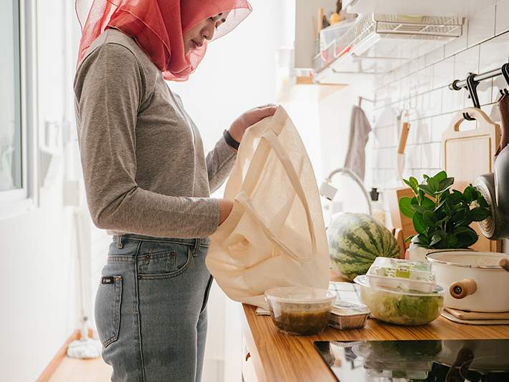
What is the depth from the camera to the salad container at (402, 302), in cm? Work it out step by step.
Edge pixels: (358, 296), (442, 309)
True size across the view ≈ 16.1 cm
Apparent size = √((442 - 358)² + (309 - 296)²) = 85 px
Focal length ≈ 530 px
Depth = focal length × true size / apparent size = 530 × 16.1 / 85 = 100.4 cm
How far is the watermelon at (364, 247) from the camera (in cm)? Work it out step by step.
Edge pixels: (328, 246), (399, 246)
True size across the view ≈ 19.7 cm
Apparent size = 399 - 328 = 71 px
Depth = focal length × true size / apparent size = 530 × 19.7 / 71 = 147.1 cm
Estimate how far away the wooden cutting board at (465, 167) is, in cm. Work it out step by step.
Edge pixels: (472, 107), (472, 248)
True size across the view ≈ 37.1 cm
Apparent size = 248 - 107 = 141 px
Depth = focal length × true size / apparent size = 530 × 37.1 / 141 = 139.5 cm
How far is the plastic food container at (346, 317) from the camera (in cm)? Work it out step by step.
Edge pixels: (329, 315), (368, 315)
True size across the view ≈ 7.4 cm
Apparent size = 368 - 329 = 39 px
Depth = focal length × true size / apparent size = 530 × 7.4 / 39 = 100.6 cm
